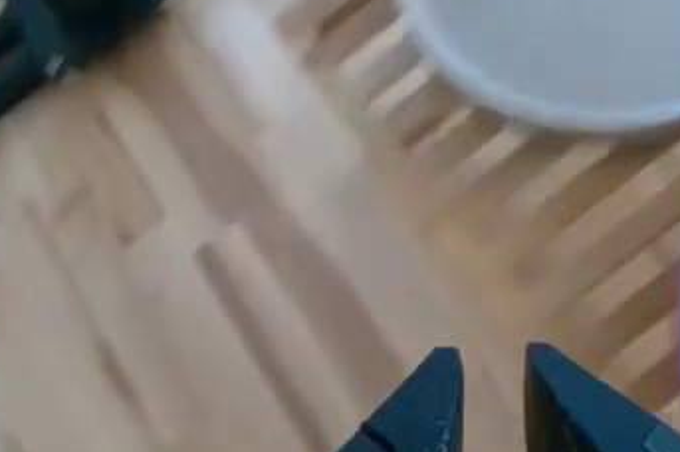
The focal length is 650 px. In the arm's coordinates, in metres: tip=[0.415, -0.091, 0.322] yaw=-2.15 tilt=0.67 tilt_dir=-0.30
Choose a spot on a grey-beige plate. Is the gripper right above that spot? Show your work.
Grey-beige plate: at (619, 4)
Spot straight below the gripper: (552, 430)
Offset right in the picture ≈ 0.044 m
Offset up in the picture ≈ 0.174 m
Picture right, in the arm's axes = (cos(yaw), sin(yaw)) = (cos(-2.15), sin(-2.15)) = (-0.547, -0.837)
Picture up, in the arm's axes = (-sin(yaw), cos(yaw)) = (0.837, -0.547)
Move = offset right × picture right + offset up × picture up = 0.044 × (-0.547, -0.837) + 0.174 × (0.837, -0.547) = (0.122, -0.132) m
New position = tip + move = (0.415, -0.091) + (0.122, -0.132) = (0.537, -0.223) m
Length of the move = √(0.122² + (-0.132)²) = 0.180 m
Lined up (within 0.02 m)? 0.180 ≥ 0.02, so no
